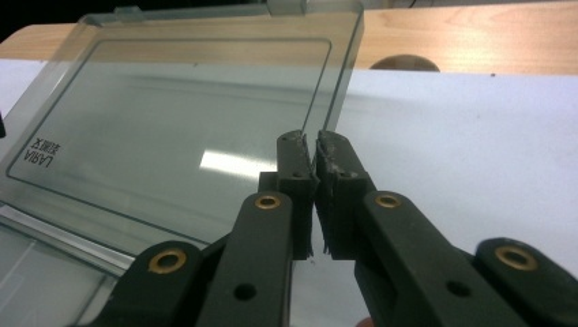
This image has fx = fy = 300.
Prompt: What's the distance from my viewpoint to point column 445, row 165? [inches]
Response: It's about 5.5 inches away.

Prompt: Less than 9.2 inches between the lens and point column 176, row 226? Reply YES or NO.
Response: YES

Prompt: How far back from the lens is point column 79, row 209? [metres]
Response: About 0.179 metres.

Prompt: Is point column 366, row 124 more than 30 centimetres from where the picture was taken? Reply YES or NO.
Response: NO

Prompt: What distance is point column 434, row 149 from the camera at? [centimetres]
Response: It's roughly 14.6 centimetres from the lens.

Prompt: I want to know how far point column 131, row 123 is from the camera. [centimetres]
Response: Close to 21.2 centimetres.

